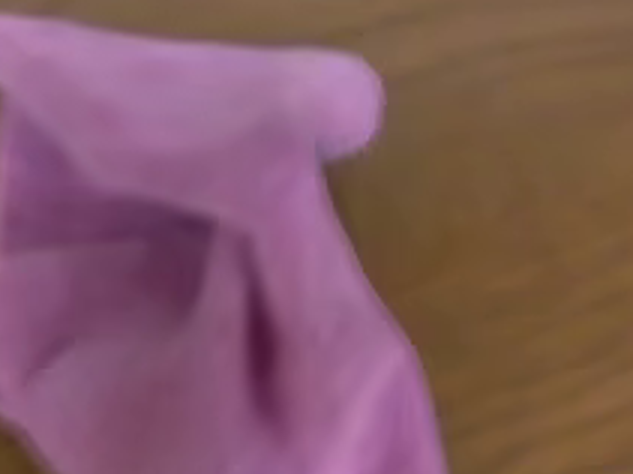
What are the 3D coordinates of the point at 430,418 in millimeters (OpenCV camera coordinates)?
(34, 57, 314)

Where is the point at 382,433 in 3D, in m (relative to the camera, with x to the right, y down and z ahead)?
(0.019, 0.059, 0.296)

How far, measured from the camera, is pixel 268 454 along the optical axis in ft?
0.93

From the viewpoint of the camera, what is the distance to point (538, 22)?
44.5 centimetres

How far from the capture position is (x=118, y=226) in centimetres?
32.7

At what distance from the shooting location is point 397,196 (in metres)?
0.38

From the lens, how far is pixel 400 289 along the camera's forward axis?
35.6cm

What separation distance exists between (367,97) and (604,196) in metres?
0.10

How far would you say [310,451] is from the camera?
11.36 inches

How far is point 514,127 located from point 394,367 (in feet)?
0.48

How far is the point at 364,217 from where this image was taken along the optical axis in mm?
370

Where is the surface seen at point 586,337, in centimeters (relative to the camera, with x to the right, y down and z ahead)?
(9.1, 3.6, 36.1)

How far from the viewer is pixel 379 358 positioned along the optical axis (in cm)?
29.7

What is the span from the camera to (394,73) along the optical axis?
41.4 centimetres

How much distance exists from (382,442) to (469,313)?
0.08 meters

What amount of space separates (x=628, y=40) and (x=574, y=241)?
0.11 m
